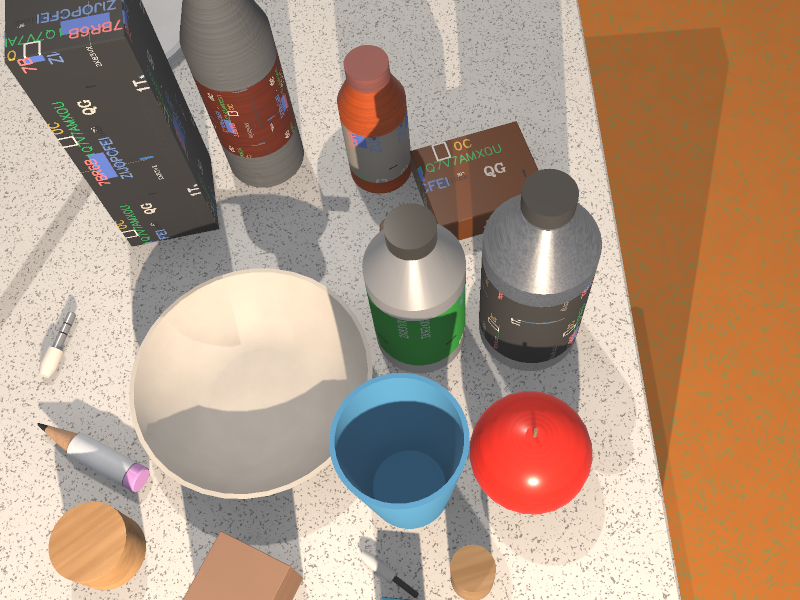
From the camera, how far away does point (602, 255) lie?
63.5cm

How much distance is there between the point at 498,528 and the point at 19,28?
41.1 cm

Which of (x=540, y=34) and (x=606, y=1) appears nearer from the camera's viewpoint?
(x=540, y=34)

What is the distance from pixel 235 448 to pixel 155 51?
264 millimetres

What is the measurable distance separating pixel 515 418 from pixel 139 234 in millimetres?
319

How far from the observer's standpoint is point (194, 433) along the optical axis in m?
0.586

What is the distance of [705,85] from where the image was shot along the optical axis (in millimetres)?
1855

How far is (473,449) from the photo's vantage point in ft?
1.736

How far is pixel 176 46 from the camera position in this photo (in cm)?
73.2

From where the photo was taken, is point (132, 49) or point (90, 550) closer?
point (132, 49)

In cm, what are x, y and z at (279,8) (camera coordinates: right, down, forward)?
(-10.6, -25.5, 76.1)

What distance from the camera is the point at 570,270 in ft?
1.596

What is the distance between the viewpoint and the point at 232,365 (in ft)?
2.003

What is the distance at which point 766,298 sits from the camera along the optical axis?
1.631 metres

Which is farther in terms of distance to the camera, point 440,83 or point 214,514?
point 440,83

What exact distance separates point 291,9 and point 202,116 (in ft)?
0.431

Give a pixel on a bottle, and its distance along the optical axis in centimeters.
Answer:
[416, 290], 50.5 centimeters

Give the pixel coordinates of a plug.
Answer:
(386, 572)

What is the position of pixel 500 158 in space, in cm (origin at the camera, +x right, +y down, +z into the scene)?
(7.4, -10.5, 64.4)
